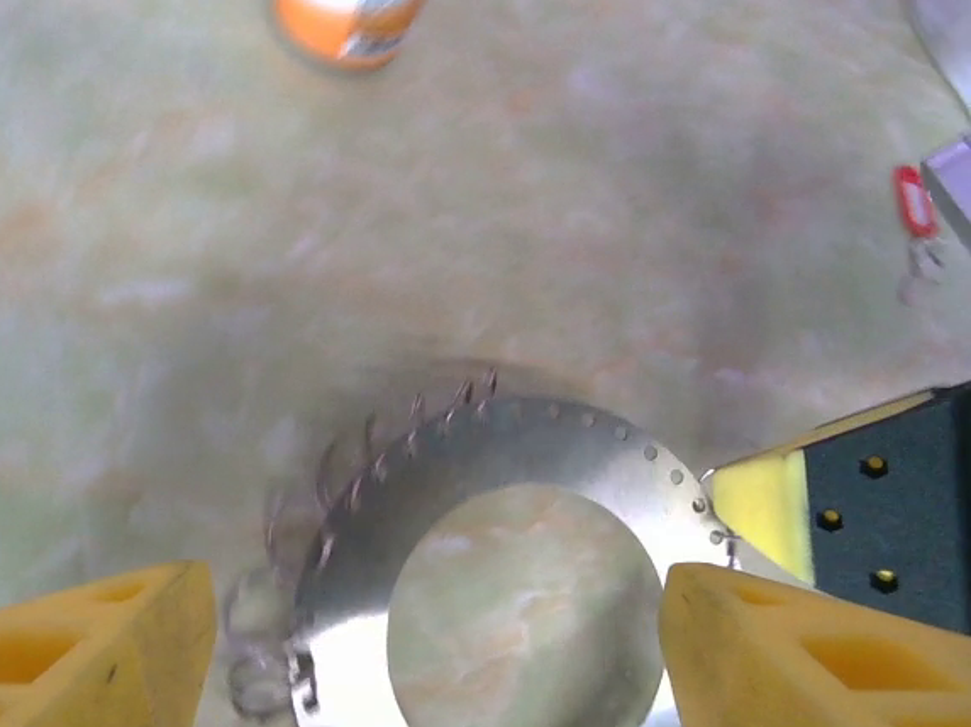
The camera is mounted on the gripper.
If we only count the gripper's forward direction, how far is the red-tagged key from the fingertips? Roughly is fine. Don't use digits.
twelve inches
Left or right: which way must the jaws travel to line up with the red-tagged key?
right
